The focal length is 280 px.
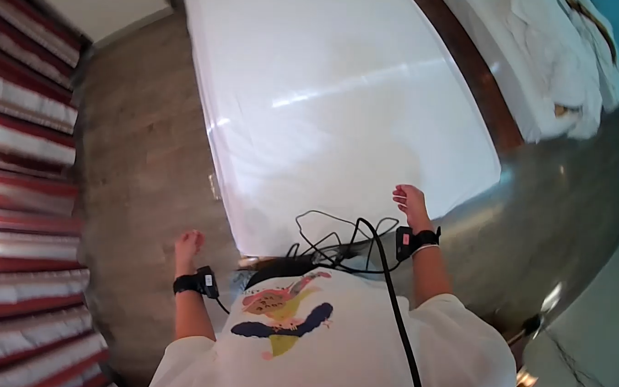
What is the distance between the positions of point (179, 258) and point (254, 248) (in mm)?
445

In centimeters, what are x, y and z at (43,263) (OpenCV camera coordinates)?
(-121.3, 35.1, 82.9)

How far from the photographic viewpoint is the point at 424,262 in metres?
0.52

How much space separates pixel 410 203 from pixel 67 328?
5.228ft

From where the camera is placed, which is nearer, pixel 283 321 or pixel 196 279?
pixel 283 321

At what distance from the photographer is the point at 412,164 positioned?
40.54 inches

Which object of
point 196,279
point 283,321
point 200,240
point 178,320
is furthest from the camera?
point 200,240

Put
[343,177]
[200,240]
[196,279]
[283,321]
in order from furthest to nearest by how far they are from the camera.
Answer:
[343,177], [200,240], [196,279], [283,321]

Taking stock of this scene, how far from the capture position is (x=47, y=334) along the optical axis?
772mm

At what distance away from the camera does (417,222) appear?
592 millimetres

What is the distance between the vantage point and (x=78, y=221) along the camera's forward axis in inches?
49.14

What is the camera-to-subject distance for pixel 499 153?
161.0cm

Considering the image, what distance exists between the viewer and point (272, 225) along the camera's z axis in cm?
99.3

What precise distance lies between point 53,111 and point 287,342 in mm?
1718

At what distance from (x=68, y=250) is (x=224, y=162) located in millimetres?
1056

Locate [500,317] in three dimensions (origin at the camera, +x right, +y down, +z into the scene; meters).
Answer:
(1.175, 0.731, 1.272)

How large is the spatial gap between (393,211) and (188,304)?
75.9cm

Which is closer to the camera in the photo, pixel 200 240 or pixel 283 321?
pixel 283 321

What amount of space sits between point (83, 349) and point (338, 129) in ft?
5.44

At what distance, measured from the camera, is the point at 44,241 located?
882 mm

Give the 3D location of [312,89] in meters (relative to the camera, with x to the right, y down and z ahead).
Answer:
(0.019, -0.400, 1.044)

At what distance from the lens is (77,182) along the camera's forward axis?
1327 mm

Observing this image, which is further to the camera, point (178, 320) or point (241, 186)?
point (241, 186)
